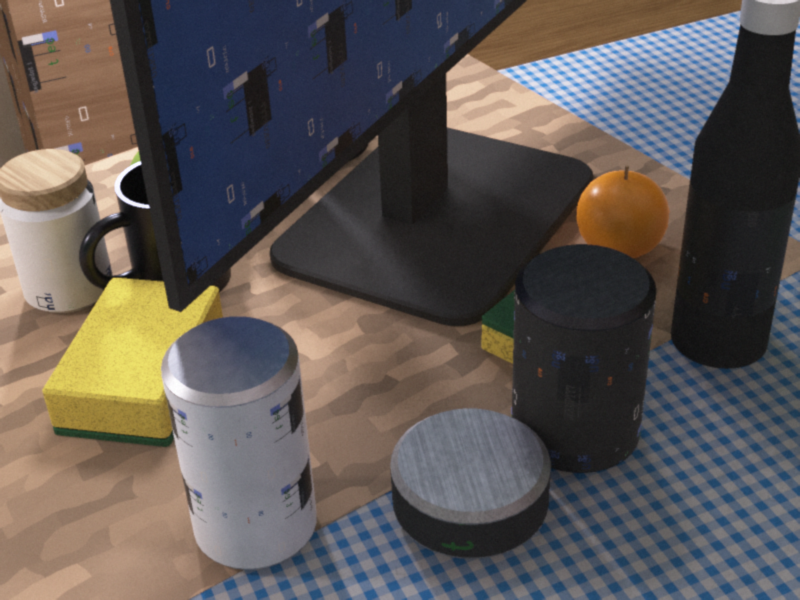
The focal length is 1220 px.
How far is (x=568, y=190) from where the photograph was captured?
895 mm

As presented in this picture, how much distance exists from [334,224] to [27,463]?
0.280 m

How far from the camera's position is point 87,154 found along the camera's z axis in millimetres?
1918

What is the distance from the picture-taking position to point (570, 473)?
681 millimetres

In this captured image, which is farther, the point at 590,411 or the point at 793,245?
the point at 793,245

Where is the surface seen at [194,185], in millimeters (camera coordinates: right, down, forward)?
(-102, -57, 603)

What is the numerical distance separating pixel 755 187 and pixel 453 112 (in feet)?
1.285

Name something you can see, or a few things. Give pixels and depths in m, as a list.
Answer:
- sponge [123, 365]: 0.713 m
- jar [51, 228]: 0.768 m

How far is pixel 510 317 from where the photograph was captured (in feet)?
2.464

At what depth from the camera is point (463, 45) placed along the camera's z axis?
83.7 centimetres

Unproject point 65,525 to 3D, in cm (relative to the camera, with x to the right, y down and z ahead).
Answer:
(-18.2, 12.3, 66.3)

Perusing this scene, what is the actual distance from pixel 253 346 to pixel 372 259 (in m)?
0.258

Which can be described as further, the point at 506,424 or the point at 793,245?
the point at 793,245

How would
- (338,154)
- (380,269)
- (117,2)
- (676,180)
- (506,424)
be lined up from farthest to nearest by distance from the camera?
1. (676,180)
2. (380,269)
3. (338,154)
4. (506,424)
5. (117,2)

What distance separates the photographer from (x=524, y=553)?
0.637 meters

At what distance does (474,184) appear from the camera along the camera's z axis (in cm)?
90.6

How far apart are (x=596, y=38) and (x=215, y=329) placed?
2463 millimetres

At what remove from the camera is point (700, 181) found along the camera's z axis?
2.253 feet
